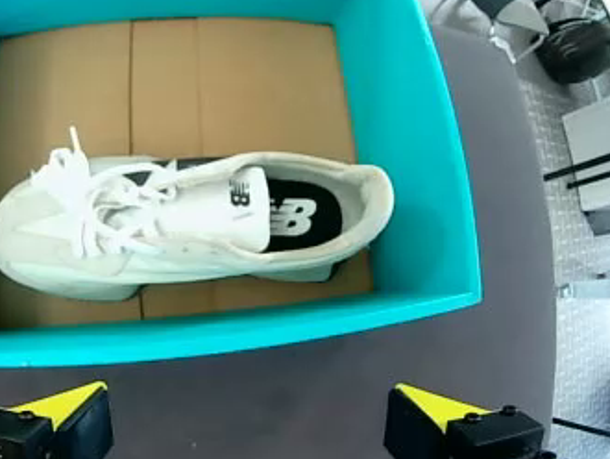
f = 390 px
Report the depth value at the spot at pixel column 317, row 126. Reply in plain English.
Approximately 36 cm.
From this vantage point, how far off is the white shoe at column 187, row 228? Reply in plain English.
The depth is 22 cm.
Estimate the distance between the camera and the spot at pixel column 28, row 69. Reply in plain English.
Close to 28 cm.
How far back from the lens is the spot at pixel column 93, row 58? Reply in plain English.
Somewhere near 30 cm.
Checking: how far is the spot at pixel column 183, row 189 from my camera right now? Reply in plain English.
Roughly 23 cm.
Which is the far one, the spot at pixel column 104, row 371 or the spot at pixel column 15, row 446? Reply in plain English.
The spot at pixel column 104, row 371 is further.
